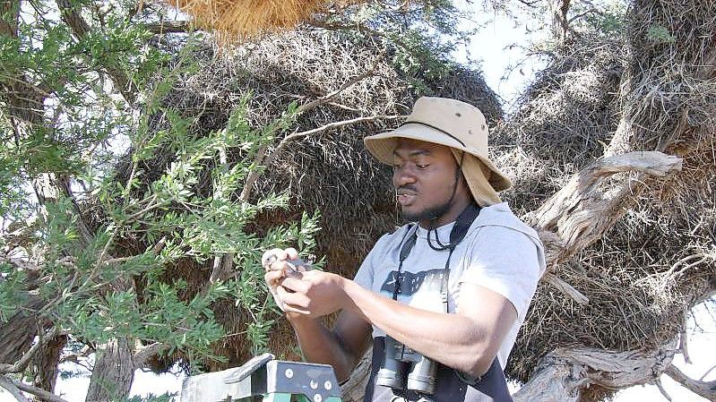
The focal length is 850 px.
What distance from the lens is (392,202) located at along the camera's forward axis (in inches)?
197

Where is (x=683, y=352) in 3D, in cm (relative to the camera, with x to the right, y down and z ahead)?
(214, 100, 559)

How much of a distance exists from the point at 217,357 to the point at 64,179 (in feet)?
5.14

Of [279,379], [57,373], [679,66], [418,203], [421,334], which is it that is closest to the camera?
[279,379]

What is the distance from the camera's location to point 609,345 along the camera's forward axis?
17.6ft

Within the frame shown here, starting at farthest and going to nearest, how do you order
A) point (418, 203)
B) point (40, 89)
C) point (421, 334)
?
point (40, 89)
point (418, 203)
point (421, 334)

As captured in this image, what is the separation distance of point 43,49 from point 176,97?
1.67 metres

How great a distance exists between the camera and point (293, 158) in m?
4.79

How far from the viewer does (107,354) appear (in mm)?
4180

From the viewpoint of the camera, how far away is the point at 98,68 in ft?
11.4

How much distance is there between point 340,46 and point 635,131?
5.57 feet

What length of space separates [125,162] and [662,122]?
2861mm

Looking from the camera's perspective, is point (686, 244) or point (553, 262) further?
point (686, 244)

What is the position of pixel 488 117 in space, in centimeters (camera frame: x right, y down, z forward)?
(83, -53, 539)

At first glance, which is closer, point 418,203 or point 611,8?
point 418,203

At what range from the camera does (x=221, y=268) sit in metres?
4.11

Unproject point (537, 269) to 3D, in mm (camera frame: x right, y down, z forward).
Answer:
(397, 153, 1879)

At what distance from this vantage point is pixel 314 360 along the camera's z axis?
2008mm

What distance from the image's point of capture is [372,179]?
4.89m

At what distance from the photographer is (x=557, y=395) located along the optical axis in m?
4.98

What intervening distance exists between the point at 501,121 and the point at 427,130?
10.7 ft

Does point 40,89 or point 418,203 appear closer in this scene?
point 418,203

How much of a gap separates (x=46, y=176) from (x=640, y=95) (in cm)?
305
